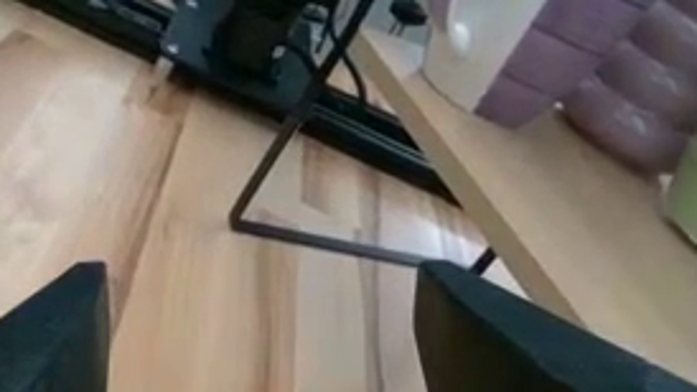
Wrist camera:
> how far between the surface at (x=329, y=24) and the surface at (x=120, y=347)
Best guess: 0.346 m.
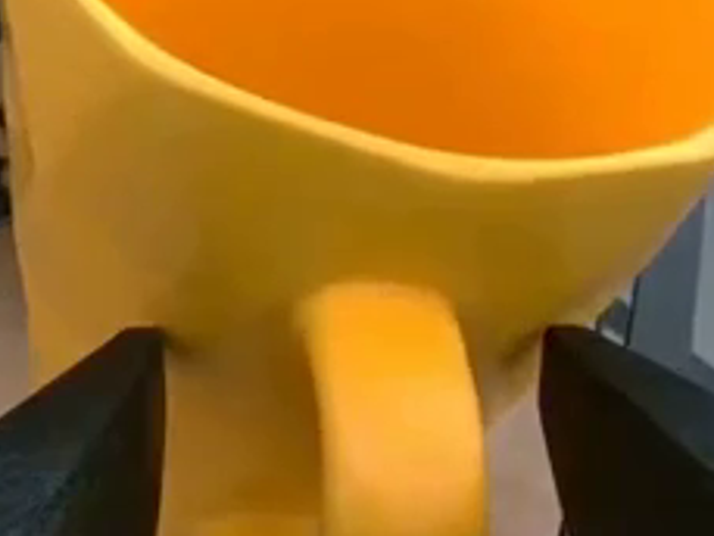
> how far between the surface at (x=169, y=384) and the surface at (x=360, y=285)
Best guess: 0.031 m.
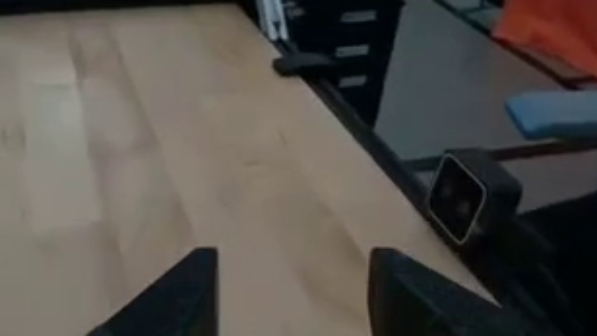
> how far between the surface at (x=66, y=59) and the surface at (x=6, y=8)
Best guess: 0.133 m.
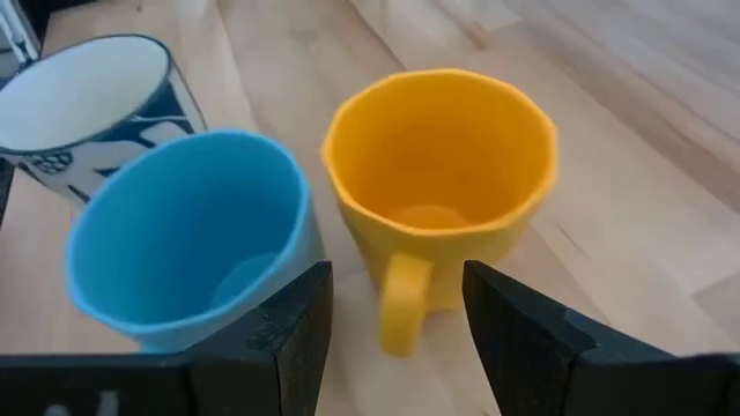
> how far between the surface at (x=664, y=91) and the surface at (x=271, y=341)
Best guess: 0.350 m.
